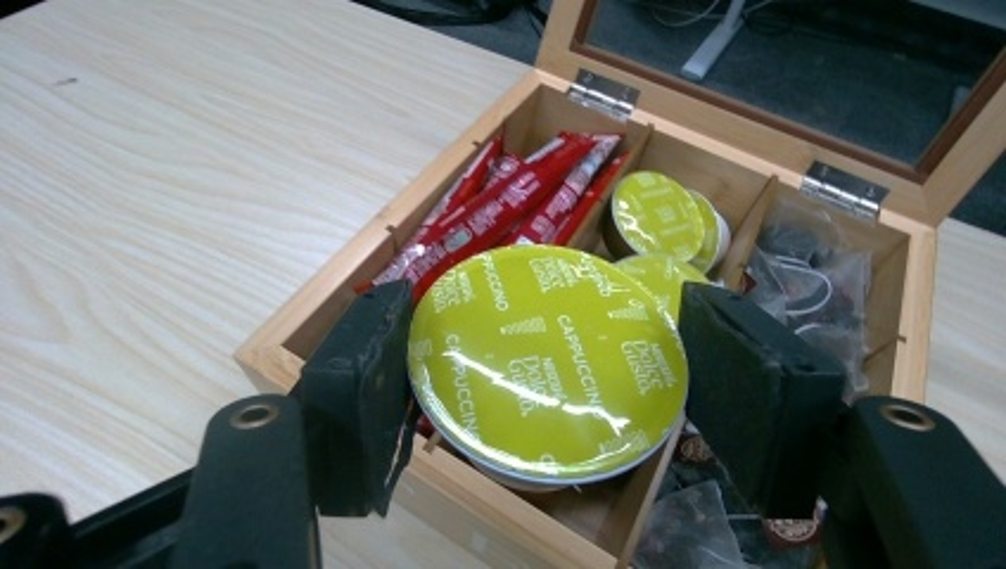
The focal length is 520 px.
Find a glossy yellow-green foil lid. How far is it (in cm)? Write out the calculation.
Pixel: (549, 368)
Edge pixels: (409, 365), (686, 365)
Apparent size = 686 - 409 = 277 px
Real size ≈ 4.5 cm
Depth = focal length × real size / apparent size = 520 × 4.5 / 277 = 8.4 cm
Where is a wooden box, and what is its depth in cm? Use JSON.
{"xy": [739, 155], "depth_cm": 27.8}
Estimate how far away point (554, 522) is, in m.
0.161
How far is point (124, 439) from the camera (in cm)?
23.8
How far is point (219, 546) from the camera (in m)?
0.046
